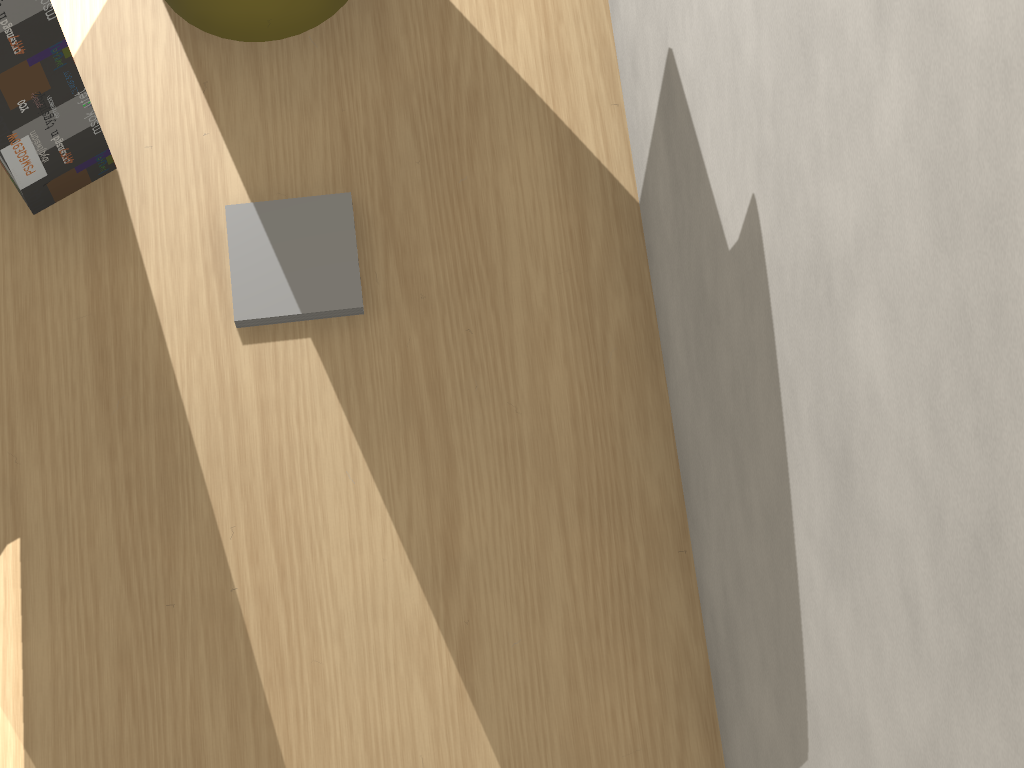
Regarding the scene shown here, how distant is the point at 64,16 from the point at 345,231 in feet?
0.489

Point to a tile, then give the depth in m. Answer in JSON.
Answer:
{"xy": [293, 260], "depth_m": 0.674}

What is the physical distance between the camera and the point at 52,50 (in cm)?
60.7

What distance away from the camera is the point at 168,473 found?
651 mm

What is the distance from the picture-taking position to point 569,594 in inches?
25.13

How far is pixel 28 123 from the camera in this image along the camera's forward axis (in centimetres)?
63.4

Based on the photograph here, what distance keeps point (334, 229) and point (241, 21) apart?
0.093m

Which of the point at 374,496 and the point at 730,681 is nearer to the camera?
the point at 730,681

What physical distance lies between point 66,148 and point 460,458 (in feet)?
0.597

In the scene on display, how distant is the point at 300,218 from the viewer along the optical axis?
68.0 centimetres

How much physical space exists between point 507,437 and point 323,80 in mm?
163

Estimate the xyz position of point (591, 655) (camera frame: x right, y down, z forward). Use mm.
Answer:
(28, 94, 631)

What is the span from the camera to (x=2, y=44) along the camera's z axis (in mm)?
589

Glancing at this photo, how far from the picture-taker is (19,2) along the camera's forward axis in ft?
1.890

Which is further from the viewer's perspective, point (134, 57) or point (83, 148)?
point (134, 57)

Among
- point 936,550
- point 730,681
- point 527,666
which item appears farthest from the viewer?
point 527,666

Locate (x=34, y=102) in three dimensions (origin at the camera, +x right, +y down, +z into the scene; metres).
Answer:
(-0.164, -0.097, 0.626)

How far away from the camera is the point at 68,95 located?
63.4 cm
